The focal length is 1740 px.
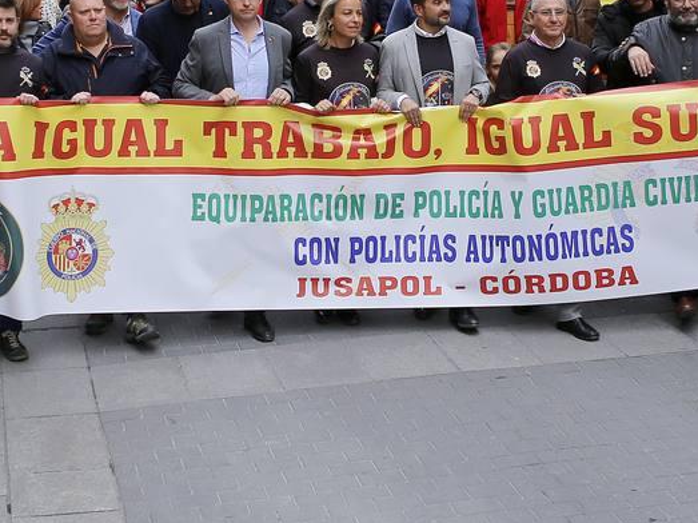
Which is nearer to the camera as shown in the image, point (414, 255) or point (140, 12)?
point (414, 255)

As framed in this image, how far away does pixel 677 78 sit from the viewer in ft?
30.2

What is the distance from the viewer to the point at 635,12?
33.7 ft

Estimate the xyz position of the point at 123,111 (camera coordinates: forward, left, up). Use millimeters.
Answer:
(8850, 1141, 762)

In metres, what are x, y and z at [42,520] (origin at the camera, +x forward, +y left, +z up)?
(6.77, 1.17, -0.98)

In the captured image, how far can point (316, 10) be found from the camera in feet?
38.4

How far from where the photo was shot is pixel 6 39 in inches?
350

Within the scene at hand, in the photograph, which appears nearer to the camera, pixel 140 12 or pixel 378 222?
pixel 378 222

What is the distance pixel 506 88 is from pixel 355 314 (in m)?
1.46

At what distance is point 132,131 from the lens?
8871 mm

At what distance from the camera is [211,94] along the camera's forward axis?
9.32 meters

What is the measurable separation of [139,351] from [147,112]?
1.22 meters

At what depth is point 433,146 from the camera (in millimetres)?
8963

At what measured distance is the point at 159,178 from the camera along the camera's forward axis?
8.91 meters

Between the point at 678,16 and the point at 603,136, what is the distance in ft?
2.72

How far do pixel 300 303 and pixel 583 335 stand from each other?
1.47m

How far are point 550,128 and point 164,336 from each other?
7.52 feet

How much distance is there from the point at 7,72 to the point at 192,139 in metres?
1.00

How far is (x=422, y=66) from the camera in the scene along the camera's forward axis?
9248 mm

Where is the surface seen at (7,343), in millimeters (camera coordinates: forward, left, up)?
(8886, 1716, -408)
